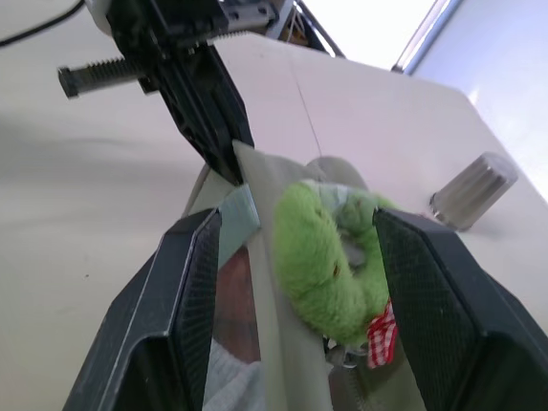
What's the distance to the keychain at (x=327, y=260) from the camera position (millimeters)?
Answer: Around 120 millimetres
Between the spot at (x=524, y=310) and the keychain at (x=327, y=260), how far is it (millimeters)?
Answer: Around 62 millimetres
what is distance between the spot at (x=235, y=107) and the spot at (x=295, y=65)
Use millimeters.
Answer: Around 471 millimetres
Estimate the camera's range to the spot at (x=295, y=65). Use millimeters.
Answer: Around 619 millimetres
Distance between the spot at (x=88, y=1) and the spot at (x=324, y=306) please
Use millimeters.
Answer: Around 170 millimetres
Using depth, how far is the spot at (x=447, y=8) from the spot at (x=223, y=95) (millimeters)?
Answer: Around 1173 millimetres
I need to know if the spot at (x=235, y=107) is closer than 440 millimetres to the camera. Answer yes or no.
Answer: Yes
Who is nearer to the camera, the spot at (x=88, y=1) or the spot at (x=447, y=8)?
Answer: The spot at (x=88, y=1)
